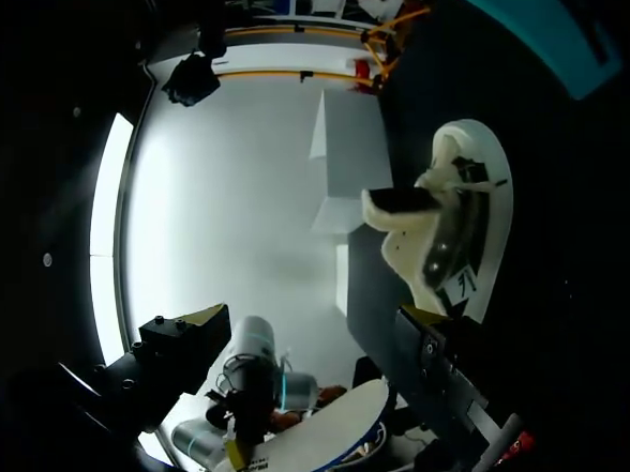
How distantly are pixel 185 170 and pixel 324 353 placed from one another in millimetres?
1858

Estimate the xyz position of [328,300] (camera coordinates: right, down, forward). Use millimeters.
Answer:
(100, 484, 1660)

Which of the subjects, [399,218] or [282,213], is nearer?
[399,218]

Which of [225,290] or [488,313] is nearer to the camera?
[488,313]

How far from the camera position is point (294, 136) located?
1754 millimetres

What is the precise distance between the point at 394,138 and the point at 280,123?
1.603 metres

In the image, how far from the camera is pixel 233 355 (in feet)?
1.118

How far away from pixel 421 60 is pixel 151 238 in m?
1.981

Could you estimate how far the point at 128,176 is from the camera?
1520 mm

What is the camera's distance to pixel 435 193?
17.8cm

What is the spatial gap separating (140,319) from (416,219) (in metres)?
2.121

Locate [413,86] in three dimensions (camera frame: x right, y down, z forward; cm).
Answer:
(17.9, -27.1, 31.7)

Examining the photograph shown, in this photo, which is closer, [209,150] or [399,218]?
[399,218]

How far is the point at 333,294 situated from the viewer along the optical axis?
1.667 meters

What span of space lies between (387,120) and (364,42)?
1681 mm

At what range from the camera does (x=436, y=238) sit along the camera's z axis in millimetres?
170

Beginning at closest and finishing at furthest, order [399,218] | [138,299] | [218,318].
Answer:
[218,318], [399,218], [138,299]

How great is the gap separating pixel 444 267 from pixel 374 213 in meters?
0.080

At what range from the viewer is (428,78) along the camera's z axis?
26.6 centimetres

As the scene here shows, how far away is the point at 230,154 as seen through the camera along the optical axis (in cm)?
166.5

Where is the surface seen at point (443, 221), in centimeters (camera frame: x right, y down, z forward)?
(10.7, -1.2, 16.8)

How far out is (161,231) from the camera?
4.987 feet

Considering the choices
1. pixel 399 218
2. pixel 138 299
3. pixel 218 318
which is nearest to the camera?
pixel 218 318
